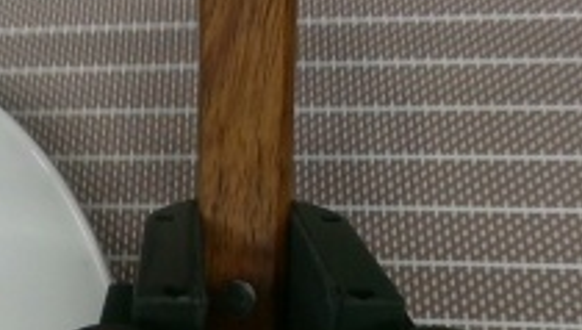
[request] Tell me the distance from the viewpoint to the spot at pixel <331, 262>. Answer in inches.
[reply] 3.2
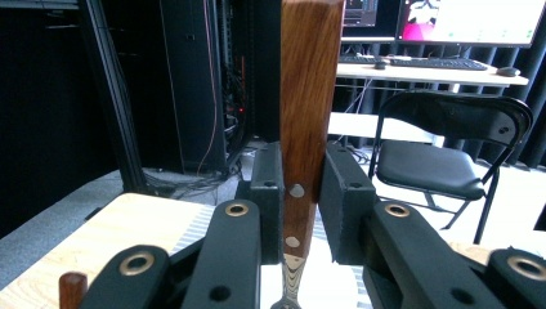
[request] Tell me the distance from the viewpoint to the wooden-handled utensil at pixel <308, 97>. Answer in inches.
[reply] 2.9
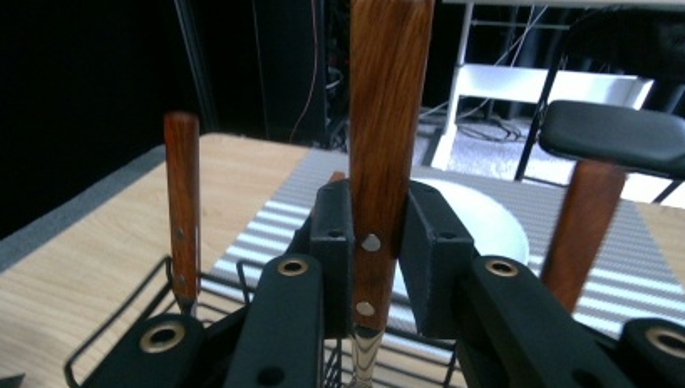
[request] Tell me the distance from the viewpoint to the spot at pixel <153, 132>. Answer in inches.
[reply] 56.9
